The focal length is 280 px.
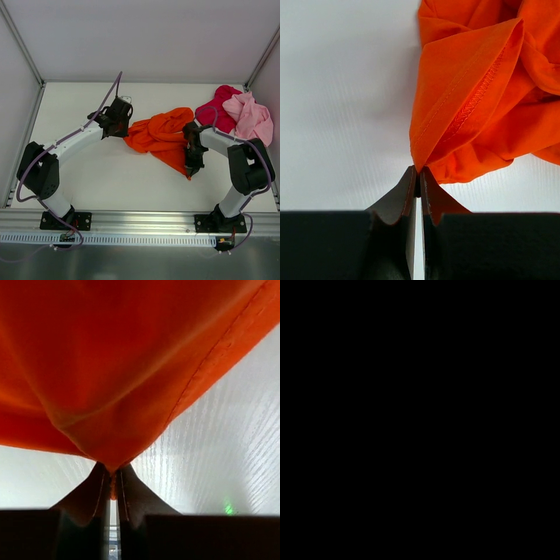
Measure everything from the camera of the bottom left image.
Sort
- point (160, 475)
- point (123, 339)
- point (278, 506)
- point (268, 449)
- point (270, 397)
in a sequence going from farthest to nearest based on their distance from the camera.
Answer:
point (278, 506)
point (160, 475)
point (268, 449)
point (270, 397)
point (123, 339)

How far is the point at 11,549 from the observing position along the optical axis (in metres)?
0.030

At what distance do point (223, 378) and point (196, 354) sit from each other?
0.016 metres

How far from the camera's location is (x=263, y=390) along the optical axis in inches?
4.32

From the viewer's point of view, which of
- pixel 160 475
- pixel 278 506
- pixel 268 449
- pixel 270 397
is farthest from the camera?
pixel 278 506

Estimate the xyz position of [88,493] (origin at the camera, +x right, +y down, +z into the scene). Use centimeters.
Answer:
(-1.7, 2.5, 9.1)

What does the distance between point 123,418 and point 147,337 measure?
0.041 metres

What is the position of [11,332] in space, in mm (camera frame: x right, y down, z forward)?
(-41, -28, 85)

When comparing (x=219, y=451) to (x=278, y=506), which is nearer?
(x=219, y=451)

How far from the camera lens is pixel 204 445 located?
14.3cm

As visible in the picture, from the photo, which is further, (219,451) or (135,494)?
(219,451)

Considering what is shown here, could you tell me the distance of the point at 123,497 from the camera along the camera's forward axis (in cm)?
8.8

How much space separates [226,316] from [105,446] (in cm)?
7.4

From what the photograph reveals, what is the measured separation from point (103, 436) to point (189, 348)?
0.054 m

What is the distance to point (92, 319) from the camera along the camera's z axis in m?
0.083

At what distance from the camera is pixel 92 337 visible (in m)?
0.088

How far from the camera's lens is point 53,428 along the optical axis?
0.128 m

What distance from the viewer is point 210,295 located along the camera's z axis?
0.248ft

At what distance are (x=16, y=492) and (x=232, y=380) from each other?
0.170 meters

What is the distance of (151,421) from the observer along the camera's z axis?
4.69 inches

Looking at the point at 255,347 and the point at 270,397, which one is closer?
the point at 255,347

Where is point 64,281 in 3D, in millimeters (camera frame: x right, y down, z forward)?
(-20, -37, 73)

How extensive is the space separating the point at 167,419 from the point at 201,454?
0.135ft
